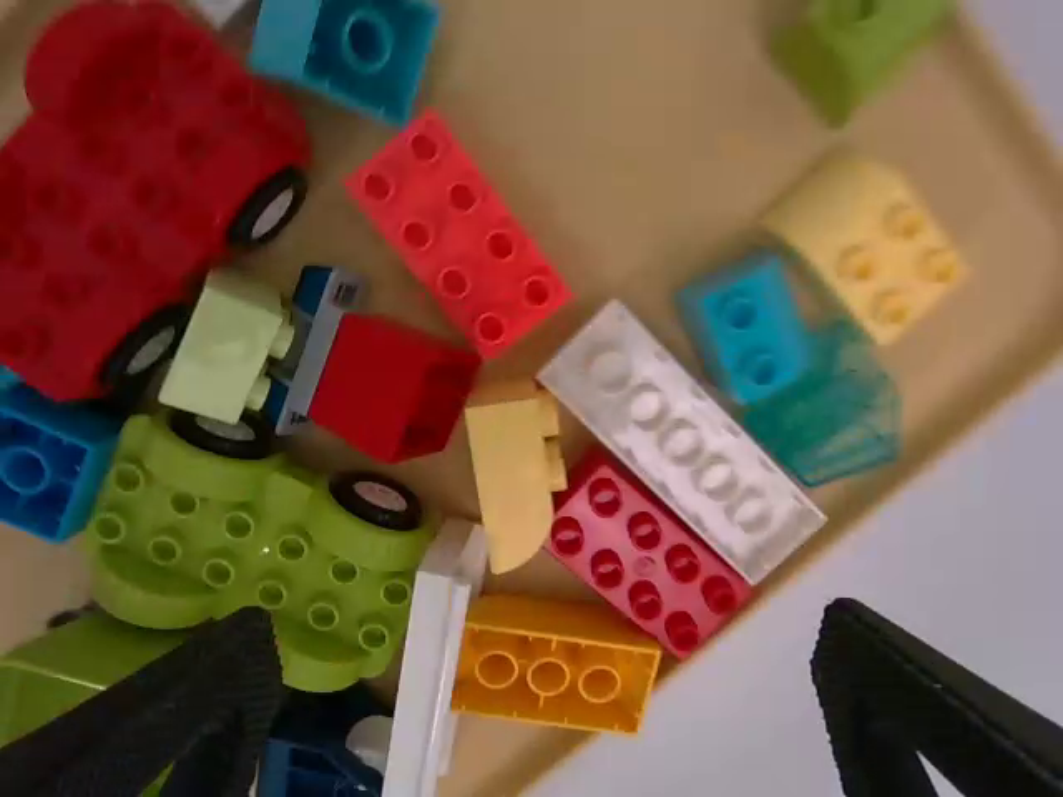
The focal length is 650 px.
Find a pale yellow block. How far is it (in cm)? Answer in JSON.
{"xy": [866, 241], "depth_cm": 18.2}
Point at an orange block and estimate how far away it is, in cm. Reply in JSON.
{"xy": [558, 668], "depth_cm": 20.4}
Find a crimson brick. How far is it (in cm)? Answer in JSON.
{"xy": [643, 555], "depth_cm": 19.7}
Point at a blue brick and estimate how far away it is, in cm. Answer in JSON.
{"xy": [743, 326], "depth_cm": 17.4}
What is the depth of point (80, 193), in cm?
15.5
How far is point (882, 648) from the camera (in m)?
0.076
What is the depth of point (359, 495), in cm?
18.9
